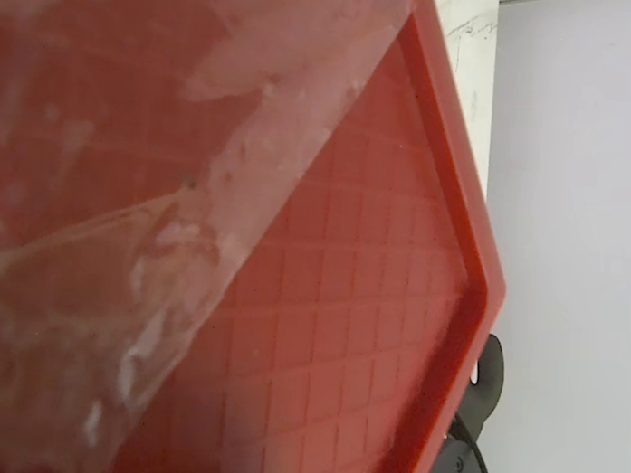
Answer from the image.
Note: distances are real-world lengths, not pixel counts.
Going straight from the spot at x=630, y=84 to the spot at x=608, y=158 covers 8 centimeters.
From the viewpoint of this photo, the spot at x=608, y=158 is 71 centimeters away.
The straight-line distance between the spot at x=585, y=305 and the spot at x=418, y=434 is 65 centimeters.
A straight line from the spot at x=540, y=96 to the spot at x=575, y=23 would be 9 centimeters long.
